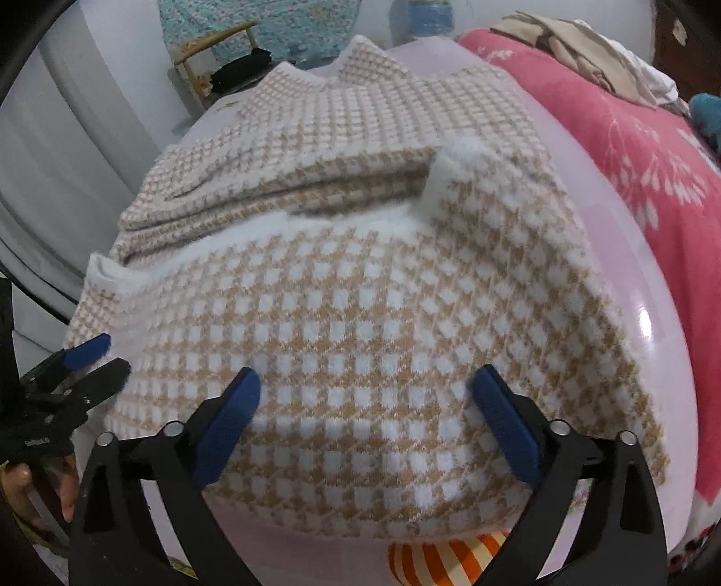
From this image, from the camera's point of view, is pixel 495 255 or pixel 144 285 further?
pixel 144 285

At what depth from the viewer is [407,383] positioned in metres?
0.094

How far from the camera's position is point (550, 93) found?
202mm

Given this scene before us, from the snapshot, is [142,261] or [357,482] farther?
[142,261]

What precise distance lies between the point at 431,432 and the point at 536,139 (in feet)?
0.541

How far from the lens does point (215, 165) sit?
0.177 meters

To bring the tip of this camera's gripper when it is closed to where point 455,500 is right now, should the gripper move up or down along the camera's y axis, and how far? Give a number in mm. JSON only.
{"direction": "down", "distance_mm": 35}

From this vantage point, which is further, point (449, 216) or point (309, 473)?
point (449, 216)

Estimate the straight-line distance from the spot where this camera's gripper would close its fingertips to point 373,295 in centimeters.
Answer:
4.2

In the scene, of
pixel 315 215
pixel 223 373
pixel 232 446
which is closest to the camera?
pixel 232 446

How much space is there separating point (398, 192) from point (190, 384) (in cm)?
13.6

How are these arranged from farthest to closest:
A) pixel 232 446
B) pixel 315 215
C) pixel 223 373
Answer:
pixel 315 215, pixel 223 373, pixel 232 446

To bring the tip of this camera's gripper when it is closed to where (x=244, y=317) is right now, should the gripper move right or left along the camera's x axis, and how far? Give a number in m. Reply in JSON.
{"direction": "left", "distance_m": 0.053}

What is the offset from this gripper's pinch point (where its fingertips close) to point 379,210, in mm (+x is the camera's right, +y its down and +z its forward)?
(5, -80, 8)

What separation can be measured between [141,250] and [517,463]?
277 millimetres

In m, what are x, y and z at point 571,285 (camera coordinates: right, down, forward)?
(0.079, -0.004, 0.086)

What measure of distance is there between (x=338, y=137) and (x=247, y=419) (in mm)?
172

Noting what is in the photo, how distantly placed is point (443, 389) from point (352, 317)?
0.043 metres

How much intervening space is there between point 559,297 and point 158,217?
26.3 cm

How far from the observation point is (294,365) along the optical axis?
3.89 inches

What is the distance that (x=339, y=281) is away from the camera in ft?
0.363

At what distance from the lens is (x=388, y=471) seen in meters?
0.079

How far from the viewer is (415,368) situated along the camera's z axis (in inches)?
3.77

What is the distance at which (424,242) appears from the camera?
120mm

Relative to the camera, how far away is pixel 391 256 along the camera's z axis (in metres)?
0.115

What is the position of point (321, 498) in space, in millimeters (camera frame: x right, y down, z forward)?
(-16, 72, 78)

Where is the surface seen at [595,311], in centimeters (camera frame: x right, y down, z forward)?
(8.6, 0.6, 7.8)
